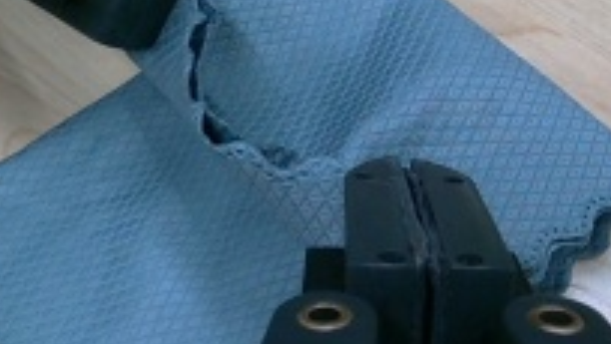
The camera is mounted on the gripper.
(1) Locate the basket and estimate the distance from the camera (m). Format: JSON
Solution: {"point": null, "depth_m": null}
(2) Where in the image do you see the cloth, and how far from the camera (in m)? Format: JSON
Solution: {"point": [375, 46], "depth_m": 0.159}
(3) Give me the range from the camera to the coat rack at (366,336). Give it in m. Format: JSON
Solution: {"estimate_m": null}
